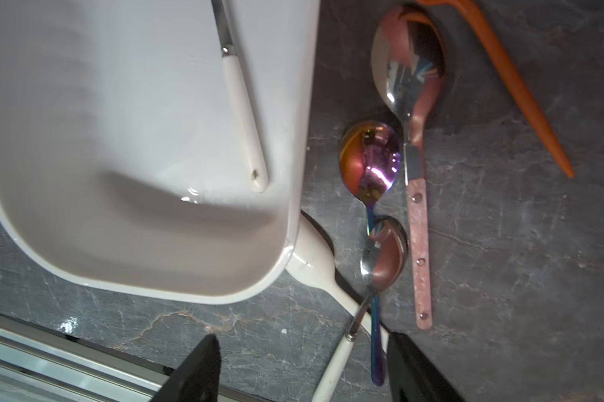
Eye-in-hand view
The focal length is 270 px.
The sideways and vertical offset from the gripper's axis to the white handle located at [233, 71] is 4.4 cm to the left and 8.1 cm up.
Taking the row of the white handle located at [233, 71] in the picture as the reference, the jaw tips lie below it.
